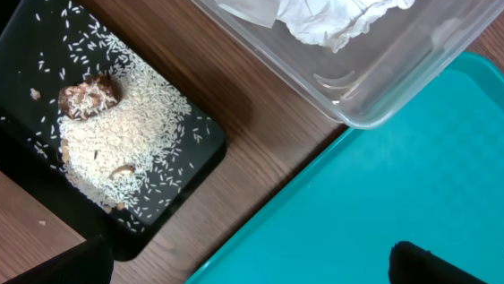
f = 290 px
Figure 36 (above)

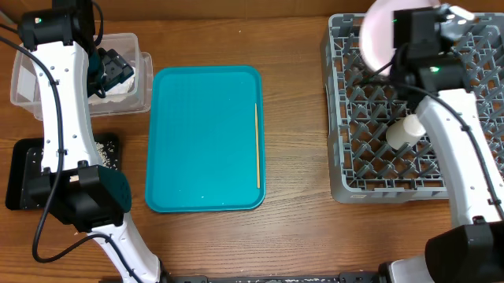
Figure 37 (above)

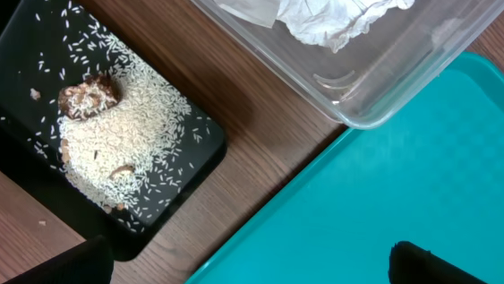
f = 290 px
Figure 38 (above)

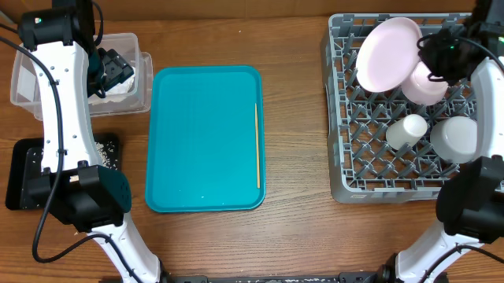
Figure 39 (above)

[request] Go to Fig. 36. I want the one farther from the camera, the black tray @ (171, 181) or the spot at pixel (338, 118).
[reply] the black tray @ (171, 181)
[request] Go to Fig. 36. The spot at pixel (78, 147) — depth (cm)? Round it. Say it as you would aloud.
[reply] thirty-two centimetres
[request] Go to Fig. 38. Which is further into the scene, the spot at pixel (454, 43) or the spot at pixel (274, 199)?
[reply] the spot at pixel (274, 199)
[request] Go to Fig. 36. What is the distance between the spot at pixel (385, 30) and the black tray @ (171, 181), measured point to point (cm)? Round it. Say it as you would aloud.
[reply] twenty-six centimetres
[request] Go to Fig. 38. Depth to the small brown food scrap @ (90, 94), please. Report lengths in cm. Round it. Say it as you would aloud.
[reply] twenty-eight centimetres
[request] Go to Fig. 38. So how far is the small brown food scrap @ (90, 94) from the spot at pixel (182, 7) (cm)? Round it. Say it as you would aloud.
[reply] twelve centimetres
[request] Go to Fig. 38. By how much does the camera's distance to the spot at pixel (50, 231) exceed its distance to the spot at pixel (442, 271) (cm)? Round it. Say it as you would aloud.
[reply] twenty-seven centimetres
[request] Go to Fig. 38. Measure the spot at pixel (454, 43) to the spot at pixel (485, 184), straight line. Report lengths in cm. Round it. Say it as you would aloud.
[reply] nineteen centimetres
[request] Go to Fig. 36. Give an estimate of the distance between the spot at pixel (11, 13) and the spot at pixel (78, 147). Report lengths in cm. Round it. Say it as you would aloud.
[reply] fifteen centimetres
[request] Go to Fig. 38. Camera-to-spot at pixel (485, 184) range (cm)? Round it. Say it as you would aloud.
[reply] twenty-nine centimetres
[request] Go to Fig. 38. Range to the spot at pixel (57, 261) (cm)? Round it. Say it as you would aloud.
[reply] seven centimetres
